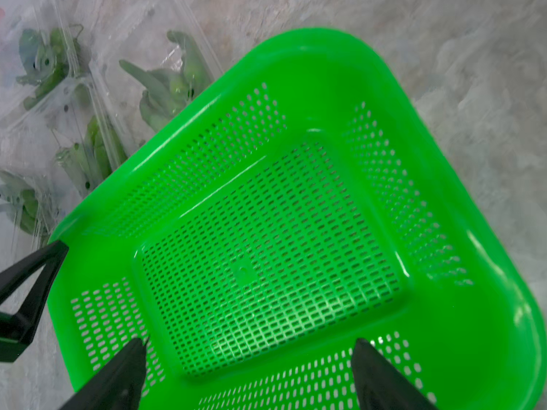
Relative to where the jaws point in the wrist view, the container at x=138, y=42 is 13.1 centimeters up.
I need to move sideways to line up with the basket at x=288, y=230, and the move is 3.4 centimeters right.
The gripper's remaining advance to be level with the container at x=138, y=42 is 33.1 centimeters.
